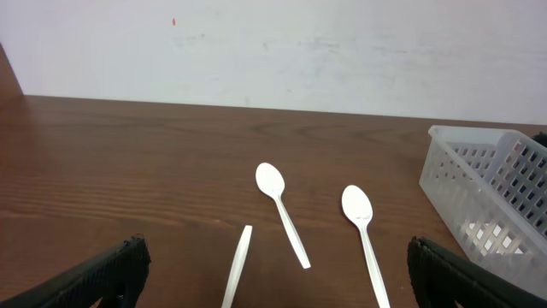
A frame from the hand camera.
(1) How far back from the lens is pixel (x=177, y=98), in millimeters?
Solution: It's 601 mm away.
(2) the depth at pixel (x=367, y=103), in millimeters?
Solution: Somewhere near 599 mm.
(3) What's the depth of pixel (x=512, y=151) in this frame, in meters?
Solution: It's 0.370 m away.
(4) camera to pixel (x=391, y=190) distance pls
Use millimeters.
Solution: It's about 398 mm away.
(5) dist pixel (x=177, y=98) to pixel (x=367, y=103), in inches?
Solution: They're about 16.3 in apart.
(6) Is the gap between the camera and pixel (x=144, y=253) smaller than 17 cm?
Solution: Yes.
